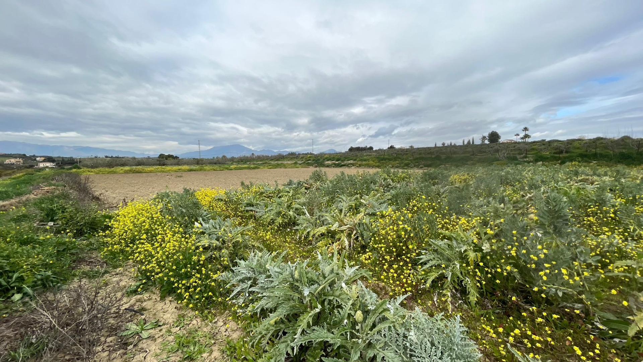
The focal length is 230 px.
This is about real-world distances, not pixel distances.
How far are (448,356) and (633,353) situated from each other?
1.67m

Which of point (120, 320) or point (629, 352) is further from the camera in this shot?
point (120, 320)

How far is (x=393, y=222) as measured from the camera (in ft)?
17.1

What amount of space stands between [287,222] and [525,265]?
5.57 meters

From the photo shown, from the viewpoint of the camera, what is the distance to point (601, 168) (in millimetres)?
11484

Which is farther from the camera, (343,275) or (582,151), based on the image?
(582,151)

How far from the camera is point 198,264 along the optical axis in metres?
4.18

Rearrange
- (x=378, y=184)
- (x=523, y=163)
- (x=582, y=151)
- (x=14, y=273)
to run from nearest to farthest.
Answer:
(x=14, y=273) < (x=378, y=184) < (x=523, y=163) < (x=582, y=151)

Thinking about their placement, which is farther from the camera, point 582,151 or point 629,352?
point 582,151

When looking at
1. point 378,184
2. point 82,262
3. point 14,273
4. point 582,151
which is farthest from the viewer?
point 582,151

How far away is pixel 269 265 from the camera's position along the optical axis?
11.1 feet

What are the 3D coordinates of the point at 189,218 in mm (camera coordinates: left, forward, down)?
(3382, 5969, 958)

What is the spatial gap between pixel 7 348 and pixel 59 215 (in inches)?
237

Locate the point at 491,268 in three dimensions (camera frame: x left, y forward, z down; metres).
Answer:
(-2.42, 3.32, 1.25)

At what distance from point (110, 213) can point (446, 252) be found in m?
10.3

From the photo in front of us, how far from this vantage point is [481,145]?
213 inches

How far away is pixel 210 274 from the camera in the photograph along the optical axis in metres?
3.94

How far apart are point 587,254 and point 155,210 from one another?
334 inches

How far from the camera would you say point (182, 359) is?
8.46 ft

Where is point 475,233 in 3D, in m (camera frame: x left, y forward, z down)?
(-2.71, 4.10, 0.92)

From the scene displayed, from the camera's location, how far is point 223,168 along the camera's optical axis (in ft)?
139

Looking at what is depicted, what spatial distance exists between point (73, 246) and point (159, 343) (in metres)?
4.08

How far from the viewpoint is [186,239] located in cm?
500
